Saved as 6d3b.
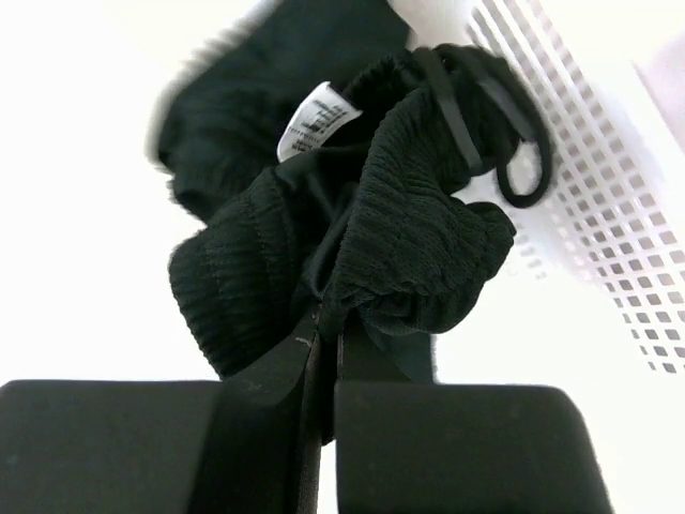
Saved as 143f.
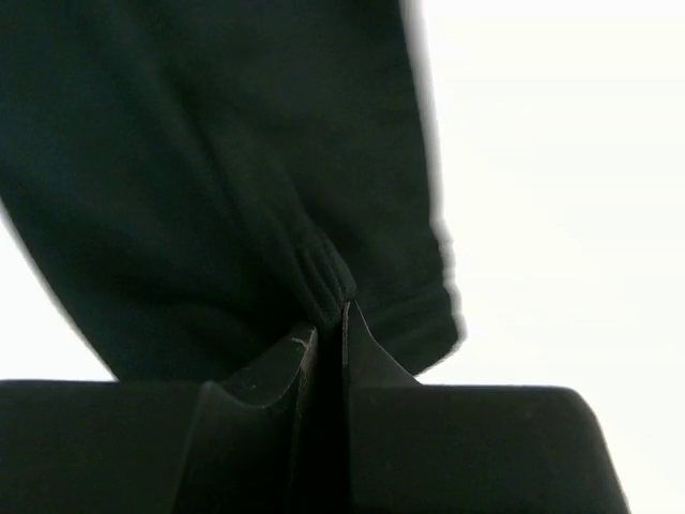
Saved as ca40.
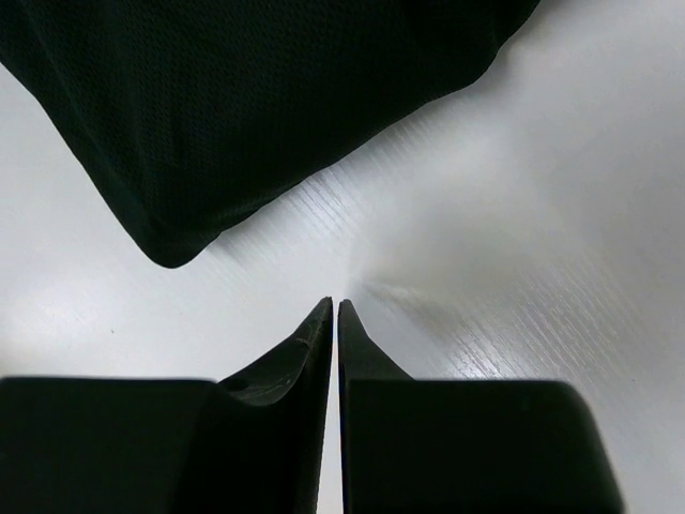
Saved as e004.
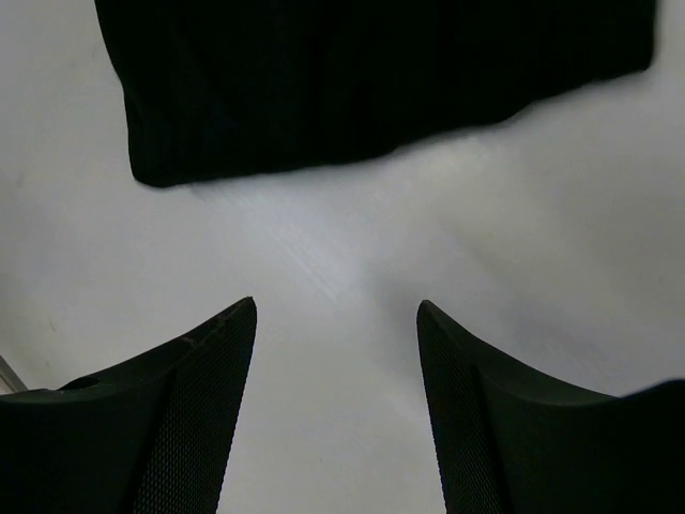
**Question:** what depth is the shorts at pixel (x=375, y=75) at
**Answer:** about 0.183 m

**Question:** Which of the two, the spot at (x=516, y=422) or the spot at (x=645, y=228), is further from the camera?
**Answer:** the spot at (x=645, y=228)

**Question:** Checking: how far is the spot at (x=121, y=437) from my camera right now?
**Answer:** about 0.063 m

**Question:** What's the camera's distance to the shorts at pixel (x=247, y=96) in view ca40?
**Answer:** about 0.125 m

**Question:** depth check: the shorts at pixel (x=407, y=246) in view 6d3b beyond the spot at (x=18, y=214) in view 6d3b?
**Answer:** no

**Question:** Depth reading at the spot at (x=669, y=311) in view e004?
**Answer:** about 0.187 m

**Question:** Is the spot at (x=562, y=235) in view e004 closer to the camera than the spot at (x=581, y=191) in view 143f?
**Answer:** yes

